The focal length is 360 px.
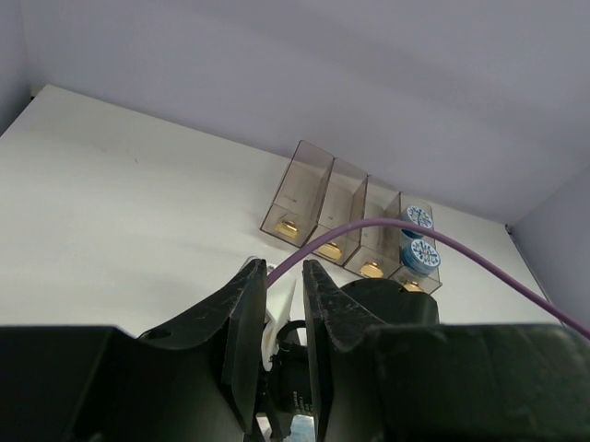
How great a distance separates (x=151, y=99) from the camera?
2.219ft

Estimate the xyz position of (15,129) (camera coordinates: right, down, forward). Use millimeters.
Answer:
(-423, -146, 534)

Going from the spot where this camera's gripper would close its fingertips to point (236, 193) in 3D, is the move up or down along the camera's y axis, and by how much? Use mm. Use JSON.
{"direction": "up", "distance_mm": 74}

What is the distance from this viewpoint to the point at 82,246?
46.1 centimetres

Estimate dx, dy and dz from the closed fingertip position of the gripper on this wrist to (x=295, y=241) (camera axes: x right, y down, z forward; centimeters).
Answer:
(0.2, 1.0, 46.0)

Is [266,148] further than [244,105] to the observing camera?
Yes

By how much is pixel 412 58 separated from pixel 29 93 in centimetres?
68.6

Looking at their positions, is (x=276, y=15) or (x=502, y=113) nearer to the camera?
(x=276, y=15)

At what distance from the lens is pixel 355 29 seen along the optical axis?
0.608 m

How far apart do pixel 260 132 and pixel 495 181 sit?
595mm

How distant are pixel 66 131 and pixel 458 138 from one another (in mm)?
756

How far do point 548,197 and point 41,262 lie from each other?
1.107 metres

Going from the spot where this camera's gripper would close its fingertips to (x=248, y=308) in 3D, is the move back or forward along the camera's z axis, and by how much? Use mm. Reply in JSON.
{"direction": "back", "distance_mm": 45}

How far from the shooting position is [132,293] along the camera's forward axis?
44.9 cm

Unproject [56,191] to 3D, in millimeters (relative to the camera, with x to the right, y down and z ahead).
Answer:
(-334, -48, 496)

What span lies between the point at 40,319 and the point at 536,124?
37.14 inches

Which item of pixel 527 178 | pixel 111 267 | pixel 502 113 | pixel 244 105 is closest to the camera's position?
pixel 111 267

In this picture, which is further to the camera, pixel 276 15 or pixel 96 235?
pixel 276 15

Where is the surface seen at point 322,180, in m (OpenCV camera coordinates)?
(0.052, -0.098, 0.761)

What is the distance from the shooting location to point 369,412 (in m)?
0.035

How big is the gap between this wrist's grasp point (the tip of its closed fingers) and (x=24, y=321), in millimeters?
378

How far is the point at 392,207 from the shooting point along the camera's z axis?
760 mm

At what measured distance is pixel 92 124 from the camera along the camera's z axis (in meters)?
0.606

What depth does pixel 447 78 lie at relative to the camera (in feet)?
2.246

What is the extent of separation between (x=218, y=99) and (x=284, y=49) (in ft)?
0.517

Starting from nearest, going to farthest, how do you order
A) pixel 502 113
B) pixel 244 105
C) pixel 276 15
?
1. pixel 276 15
2. pixel 244 105
3. pixel 502 113

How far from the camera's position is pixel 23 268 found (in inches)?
16.30
